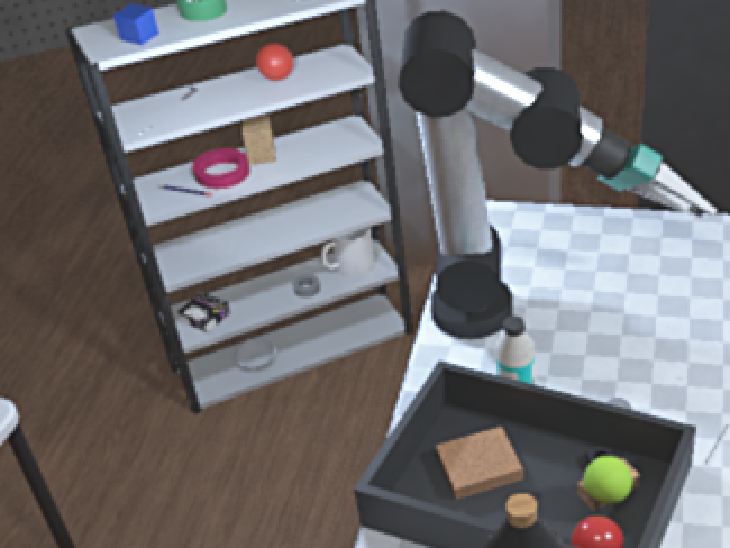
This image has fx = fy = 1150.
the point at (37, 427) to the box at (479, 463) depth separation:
1.1 metres.
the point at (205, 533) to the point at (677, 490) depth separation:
0.9 metres.
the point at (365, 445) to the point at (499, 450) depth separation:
0.9 metres.
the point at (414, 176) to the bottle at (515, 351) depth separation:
1.2 metres.
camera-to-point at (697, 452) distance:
1.5 metres.
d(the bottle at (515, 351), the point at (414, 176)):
1.3 metres.
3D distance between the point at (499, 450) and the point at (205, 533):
1.0 metres.
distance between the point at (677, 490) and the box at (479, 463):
0.3 metres.
